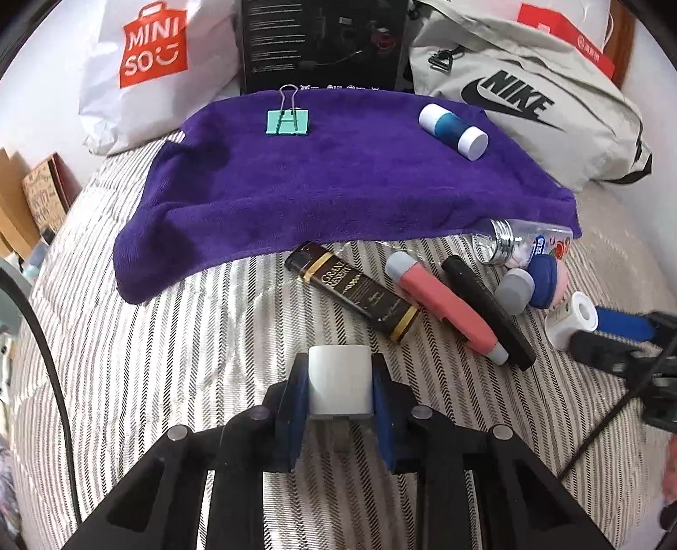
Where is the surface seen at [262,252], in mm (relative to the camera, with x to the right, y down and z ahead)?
(-46, -14, 160)

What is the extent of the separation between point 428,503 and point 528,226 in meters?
0.173

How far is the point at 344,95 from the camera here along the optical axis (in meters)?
0.261

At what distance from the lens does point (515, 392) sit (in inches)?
4.63

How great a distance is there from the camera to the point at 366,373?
0.101 m

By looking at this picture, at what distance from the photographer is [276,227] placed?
148mm

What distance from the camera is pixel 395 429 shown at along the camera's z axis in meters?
0.069

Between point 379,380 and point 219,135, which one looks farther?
point 219,135

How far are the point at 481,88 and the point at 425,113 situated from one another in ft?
0.358

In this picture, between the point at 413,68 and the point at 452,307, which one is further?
the point at 413,68

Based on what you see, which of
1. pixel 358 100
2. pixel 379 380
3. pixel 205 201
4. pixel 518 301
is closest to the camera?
pixel 379 380

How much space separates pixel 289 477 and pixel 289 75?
1.341 ft

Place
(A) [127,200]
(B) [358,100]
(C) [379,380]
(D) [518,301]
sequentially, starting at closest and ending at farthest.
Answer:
(C) [379,380], (D) [518,301], (A) [127,200], (B) [358,100]

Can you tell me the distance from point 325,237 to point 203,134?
160mm

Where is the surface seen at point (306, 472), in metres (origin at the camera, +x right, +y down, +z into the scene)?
(-0.014, 0.085, 0.094)

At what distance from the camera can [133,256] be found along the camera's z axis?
112 millimetres

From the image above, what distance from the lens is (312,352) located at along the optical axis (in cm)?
10.5

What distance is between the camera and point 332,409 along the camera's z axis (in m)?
0.094

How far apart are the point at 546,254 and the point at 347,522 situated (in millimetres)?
191

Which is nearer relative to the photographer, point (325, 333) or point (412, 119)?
point (325, 333)

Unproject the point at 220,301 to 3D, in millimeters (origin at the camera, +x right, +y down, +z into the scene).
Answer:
(-67, 14, 143)

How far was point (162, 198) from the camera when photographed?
0.137m
